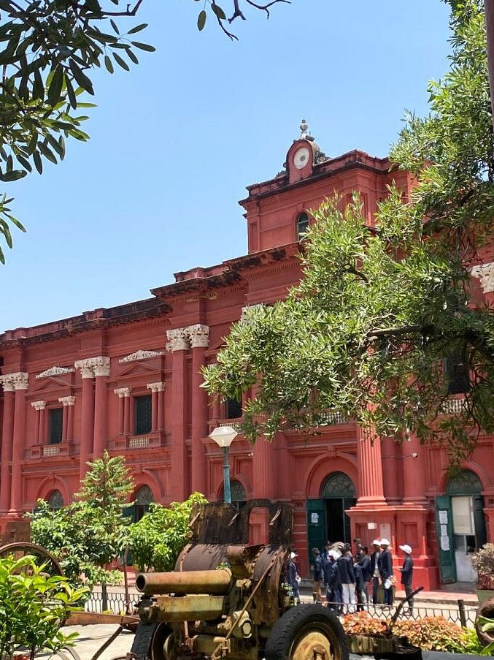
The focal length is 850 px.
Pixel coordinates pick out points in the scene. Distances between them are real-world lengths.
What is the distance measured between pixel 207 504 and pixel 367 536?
14.2 m

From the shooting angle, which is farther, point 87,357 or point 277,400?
point 87,357

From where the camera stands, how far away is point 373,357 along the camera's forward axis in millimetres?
10152

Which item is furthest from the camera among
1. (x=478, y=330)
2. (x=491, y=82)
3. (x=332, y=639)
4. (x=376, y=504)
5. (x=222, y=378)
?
(x=376, y=504)

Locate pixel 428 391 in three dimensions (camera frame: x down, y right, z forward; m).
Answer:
(0.74, 2.19, 10.25)

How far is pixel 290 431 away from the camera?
25476 millimetres

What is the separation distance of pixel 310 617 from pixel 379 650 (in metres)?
1.87

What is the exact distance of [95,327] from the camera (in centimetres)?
3185

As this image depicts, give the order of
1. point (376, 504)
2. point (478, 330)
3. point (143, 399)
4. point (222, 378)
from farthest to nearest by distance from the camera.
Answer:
1. point (143, 399)
2. point (376, 504)
3. point (222, 378)
4. point (478, 330)

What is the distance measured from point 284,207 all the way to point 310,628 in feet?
66.6

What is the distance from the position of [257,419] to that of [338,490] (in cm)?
371

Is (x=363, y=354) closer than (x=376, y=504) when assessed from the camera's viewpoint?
Yes

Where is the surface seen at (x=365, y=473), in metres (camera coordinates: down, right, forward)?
(3.81, 3.15, 22.70)

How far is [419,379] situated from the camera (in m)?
10.0

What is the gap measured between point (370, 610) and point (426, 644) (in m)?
6.39

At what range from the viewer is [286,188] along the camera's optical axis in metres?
26.3

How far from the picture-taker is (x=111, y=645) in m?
12.8

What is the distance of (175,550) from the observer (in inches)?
657

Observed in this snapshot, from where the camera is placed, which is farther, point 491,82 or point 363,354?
point 363,354

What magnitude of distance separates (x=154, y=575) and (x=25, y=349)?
28844 millimetres

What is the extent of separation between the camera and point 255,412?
35.0 feet

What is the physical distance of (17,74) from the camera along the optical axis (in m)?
4.07

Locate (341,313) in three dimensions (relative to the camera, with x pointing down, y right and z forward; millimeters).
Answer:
(-203, 1146, 10275)
